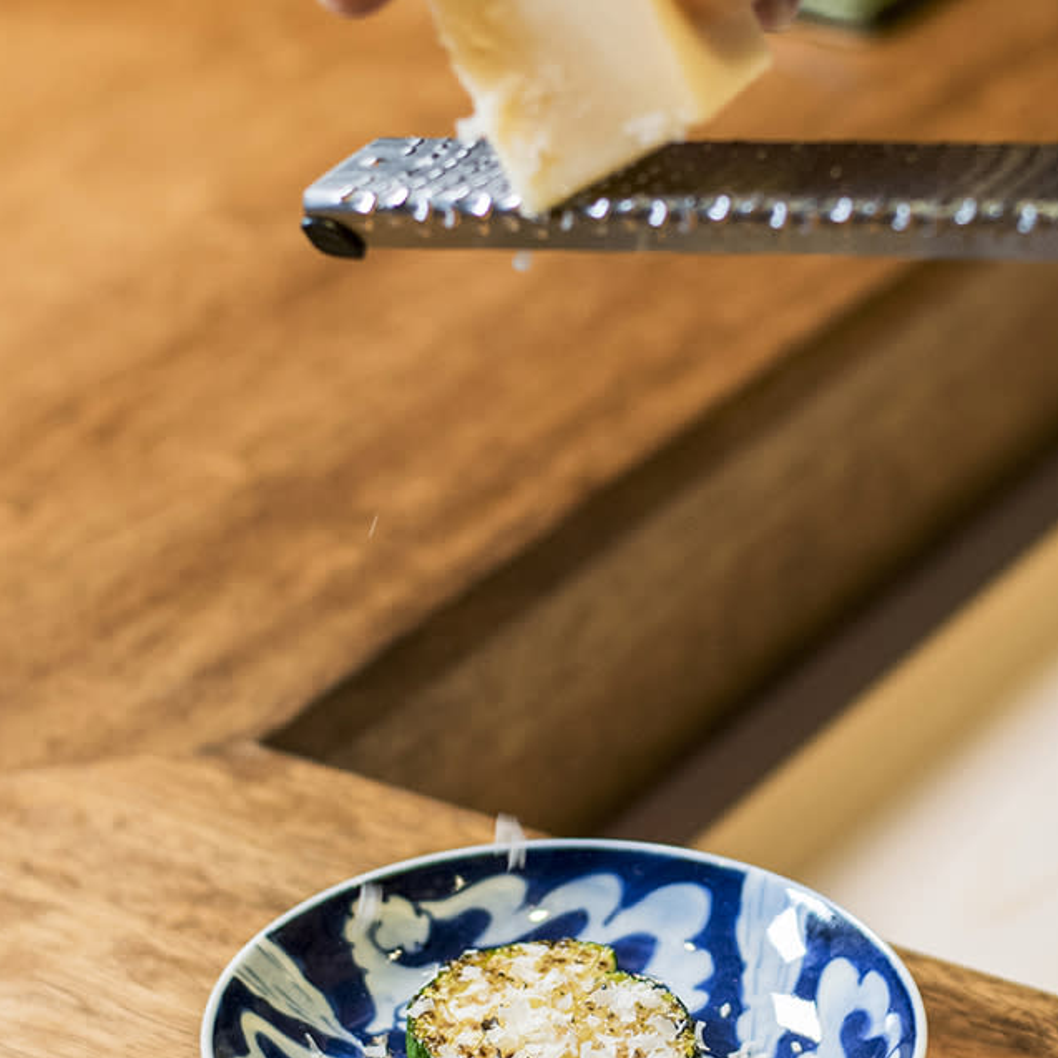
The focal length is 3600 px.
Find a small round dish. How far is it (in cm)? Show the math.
Location: (666, 924)
Edge pixels: (201, 1043), (924, 1030)
Span in the image = sqrt((924 - 201)^2 + (1043 - 1030)^2) = 723 px
True span ≈ 11.4 cm
Distance from the camera = focal length * true span / span in the image = 3600 * 11.4 / 723 = 56.8 cm
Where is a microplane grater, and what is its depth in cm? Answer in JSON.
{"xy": [822, 201], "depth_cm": 56.6}
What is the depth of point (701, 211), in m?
0.57
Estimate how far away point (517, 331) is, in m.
0.83
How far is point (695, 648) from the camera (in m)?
0.79
